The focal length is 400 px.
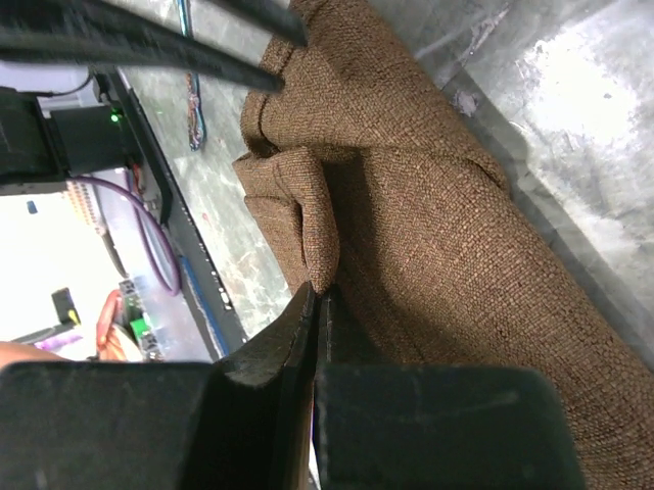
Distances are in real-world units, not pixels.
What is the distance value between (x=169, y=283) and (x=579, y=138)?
466mm

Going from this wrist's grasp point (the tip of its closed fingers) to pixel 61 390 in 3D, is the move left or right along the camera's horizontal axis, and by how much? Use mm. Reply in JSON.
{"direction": "left", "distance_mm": 17}

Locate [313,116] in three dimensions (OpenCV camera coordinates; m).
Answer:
(-0.007, -0.038, 0.120)

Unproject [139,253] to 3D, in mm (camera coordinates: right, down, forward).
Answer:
(-305, 17, 623)

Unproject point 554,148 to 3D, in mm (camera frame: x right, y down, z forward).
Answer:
(50, -21, 91)

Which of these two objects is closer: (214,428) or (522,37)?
(214,428)

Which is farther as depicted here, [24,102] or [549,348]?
[24,102]

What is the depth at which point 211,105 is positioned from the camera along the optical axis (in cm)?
24.0

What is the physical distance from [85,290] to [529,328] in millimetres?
2378

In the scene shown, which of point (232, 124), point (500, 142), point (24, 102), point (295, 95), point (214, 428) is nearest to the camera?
point (214, 428)

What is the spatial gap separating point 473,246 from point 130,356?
0.94 meters

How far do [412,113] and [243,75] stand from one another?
0.04 meters

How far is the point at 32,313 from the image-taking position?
6.784 ft

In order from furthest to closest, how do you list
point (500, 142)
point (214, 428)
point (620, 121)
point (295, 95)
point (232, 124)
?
point (232, 124) > point (295, 95) > point (500, 142) > point (620, 121) > point (214, 428)

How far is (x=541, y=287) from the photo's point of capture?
0.09 metres

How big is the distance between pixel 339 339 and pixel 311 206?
50mm

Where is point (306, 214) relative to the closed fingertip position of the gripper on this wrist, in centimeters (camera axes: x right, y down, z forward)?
(-0.4, -2.7, -2.0)

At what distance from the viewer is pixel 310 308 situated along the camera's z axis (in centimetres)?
11.4

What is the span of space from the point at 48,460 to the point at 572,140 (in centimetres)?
10.1

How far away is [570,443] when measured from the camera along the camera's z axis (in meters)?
0.03

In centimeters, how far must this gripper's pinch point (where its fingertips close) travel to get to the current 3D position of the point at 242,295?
15.8

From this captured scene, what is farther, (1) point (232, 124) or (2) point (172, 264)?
(2) point (172, 264)

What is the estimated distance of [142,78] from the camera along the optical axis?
0.34 m

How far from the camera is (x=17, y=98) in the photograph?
33.4cm

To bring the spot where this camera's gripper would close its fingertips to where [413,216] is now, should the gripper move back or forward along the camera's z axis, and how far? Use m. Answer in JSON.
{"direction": "back", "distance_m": 0.035}

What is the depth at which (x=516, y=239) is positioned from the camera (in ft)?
0.31

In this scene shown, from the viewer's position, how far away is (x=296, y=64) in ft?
0.39
